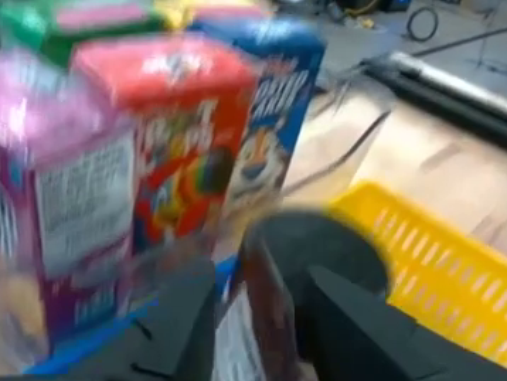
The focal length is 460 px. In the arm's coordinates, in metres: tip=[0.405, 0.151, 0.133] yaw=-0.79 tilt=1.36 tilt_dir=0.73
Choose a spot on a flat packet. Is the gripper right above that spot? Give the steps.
Flat packet: pixel (237, 368)
Where the gripper would land: (259, 288)
Gap right in the picture ≈ -0.001 m
Gap up in the picture ≈ -0.008 m
Picture right, in the arm's axes = (cos(yaw), sin(yaw)) = (cos(-0.79), sin(-0.79)) = (0.704, -0.710)
Picture up, in the arm's axes = (-sin(yaw), cos(yaw)) = (0.710, 0.704)
Move = gap right * picture right + gap up * picture up = -0.001 * (0.704, -0.710) + (-0.008) * (0.710, 0.704) = (-0.006, -0.005) m
Target = tip + move = (0.405, 0.151) + (-0.006, -0.005) = (0.399, 0.146) m
Length of the move = sqrt((-0.006)^2 + (-0.005)^2) = 0.008 m
Lined up (within 0.02 m)? 0.008 < 0.02, so yes
